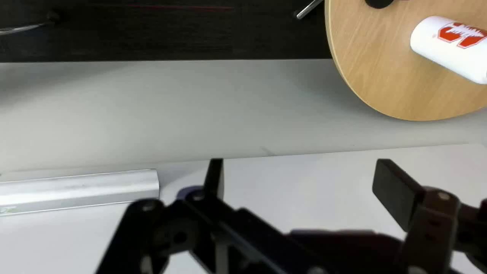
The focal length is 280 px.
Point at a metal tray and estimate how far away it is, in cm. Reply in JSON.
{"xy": [80, 188], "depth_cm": 55.4}
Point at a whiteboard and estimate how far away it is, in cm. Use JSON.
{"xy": [297, 194], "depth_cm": 59.4}
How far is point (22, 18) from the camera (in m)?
1.12
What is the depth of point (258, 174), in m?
0.64
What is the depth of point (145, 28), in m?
1.25
